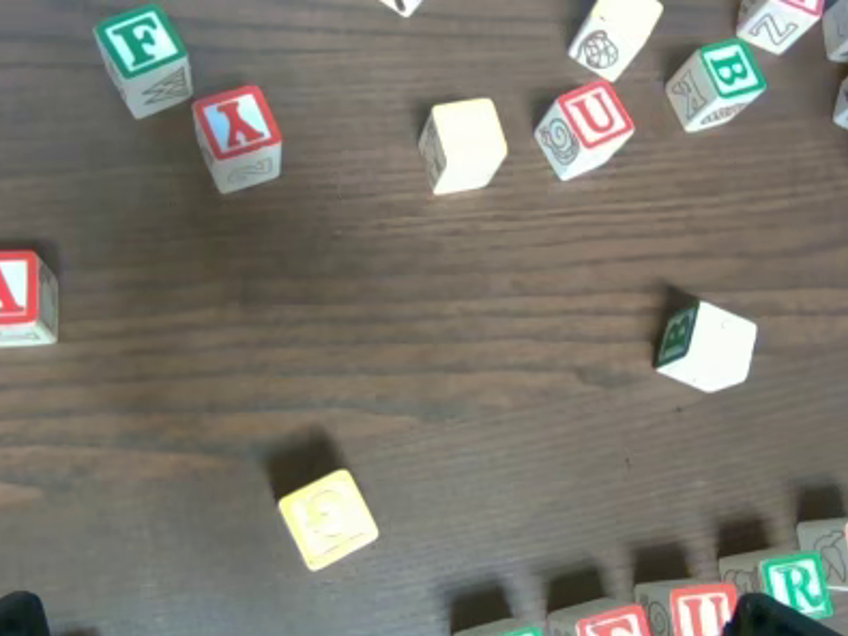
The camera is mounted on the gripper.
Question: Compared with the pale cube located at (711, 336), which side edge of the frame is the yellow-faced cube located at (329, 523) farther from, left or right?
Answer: Right

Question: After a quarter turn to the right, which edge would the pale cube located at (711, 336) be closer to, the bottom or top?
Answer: Bottom

